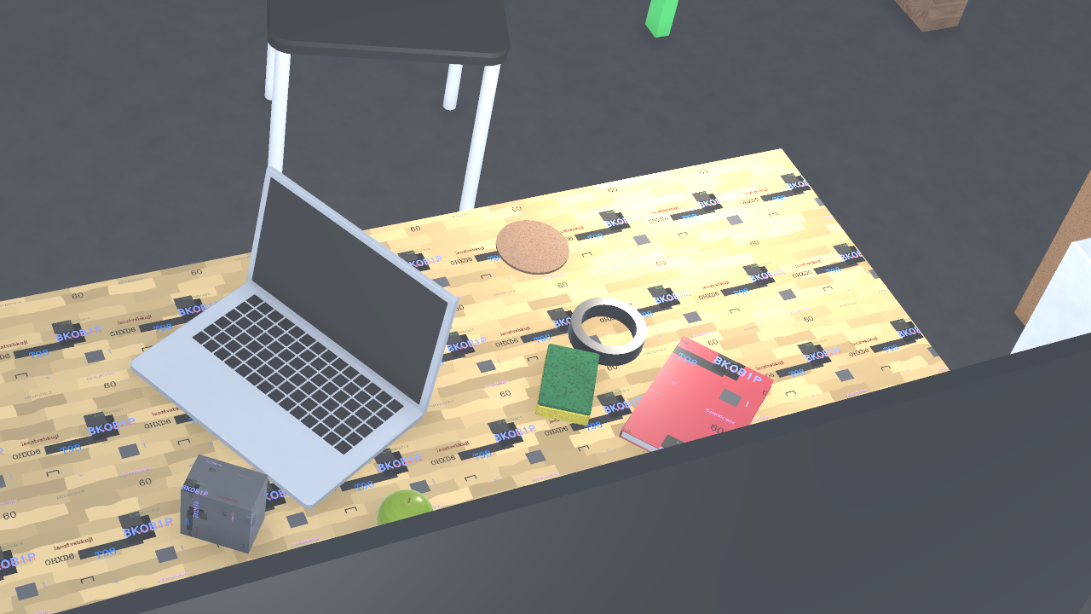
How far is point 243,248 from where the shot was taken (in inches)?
127.95

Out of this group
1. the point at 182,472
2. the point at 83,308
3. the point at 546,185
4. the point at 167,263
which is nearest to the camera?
the point at 182,472

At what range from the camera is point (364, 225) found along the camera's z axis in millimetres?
3348

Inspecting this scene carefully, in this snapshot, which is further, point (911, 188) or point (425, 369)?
point (911, 188)

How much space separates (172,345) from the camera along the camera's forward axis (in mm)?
2133

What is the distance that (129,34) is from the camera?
3628mm

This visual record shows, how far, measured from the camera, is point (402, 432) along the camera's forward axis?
210.6 cm

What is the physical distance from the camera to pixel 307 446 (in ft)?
6.757

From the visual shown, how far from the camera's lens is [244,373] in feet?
6.955

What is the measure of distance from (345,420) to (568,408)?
11.19 inches

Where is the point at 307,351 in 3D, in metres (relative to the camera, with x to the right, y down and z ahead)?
(-0.306, 0.057, 2.162)

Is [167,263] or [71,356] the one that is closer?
[71,356]

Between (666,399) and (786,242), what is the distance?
397 mm

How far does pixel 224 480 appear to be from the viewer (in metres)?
1.914

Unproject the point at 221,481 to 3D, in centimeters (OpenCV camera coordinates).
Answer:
(-36.8, 19.8, 191.2)

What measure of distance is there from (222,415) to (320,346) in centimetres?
16.9

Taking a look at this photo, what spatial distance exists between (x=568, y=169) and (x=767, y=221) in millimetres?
1112

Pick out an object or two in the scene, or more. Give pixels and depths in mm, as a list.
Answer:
- sponge (568, 385): 2178 mm
- book (695, 398): 2216 mm
